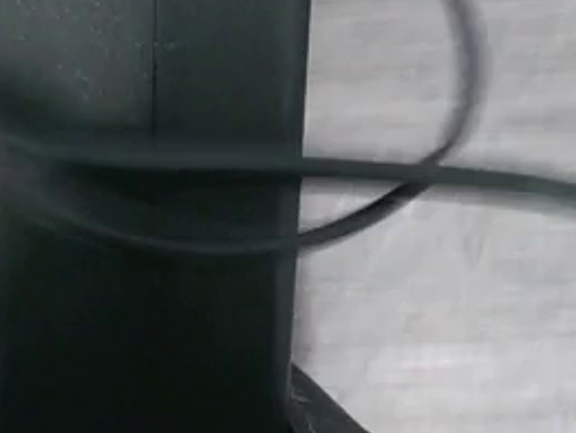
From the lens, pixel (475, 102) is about 16.0 centimetres away.
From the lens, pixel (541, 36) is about 15.9 centimetres away.
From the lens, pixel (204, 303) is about 10.0 centimetres away.
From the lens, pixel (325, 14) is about 15.5 centimetres away.
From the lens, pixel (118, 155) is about 9.5 centimetres away.
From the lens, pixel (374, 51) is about 15.7 centimetres away.
